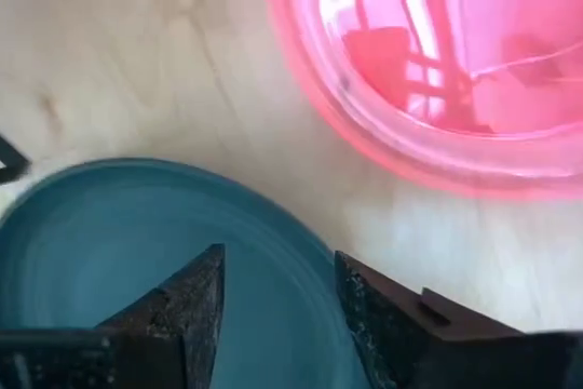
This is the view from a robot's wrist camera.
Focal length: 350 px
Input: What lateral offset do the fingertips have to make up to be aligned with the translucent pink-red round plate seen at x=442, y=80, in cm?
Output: right: 5.7
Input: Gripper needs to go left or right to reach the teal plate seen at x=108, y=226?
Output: left
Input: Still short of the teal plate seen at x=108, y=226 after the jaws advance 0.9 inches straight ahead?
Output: Yes
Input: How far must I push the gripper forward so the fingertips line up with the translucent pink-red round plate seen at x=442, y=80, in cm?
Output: 2.8
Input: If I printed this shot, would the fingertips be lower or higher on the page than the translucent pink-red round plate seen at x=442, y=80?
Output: Lower
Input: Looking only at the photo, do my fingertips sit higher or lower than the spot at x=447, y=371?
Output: Higher
